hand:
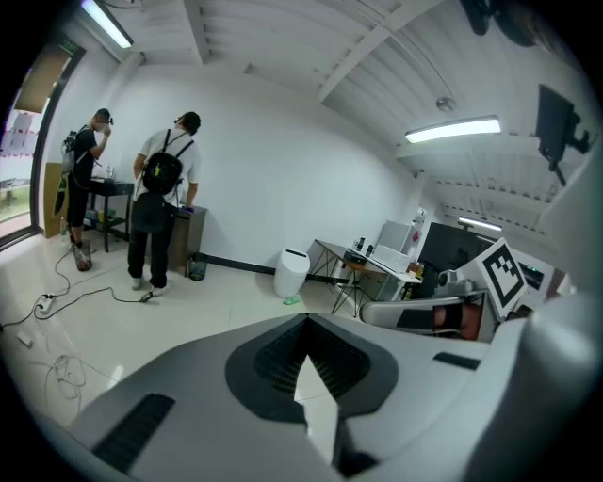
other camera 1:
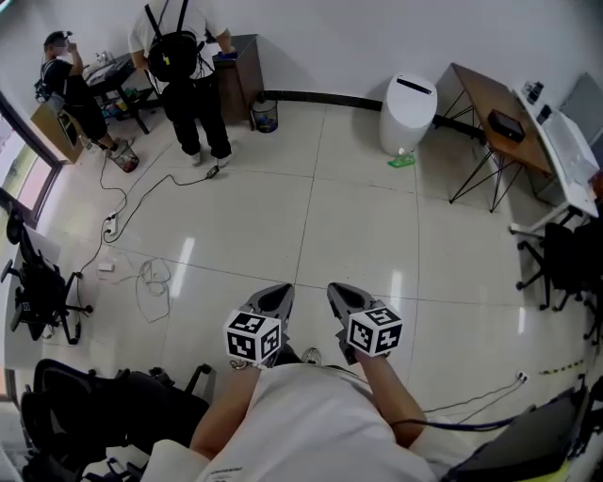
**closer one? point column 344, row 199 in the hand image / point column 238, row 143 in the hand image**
Point column 238, row 143 in the hand image.

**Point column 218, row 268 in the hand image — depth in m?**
1.76 metres.

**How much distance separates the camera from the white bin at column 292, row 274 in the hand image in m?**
1.55 metres.

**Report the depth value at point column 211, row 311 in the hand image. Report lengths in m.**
1.09 metres.

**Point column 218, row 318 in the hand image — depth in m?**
1.07 metres.

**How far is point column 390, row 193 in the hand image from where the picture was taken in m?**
2.43 metres.

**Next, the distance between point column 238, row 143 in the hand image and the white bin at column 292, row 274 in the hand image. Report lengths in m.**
1.74 metres.

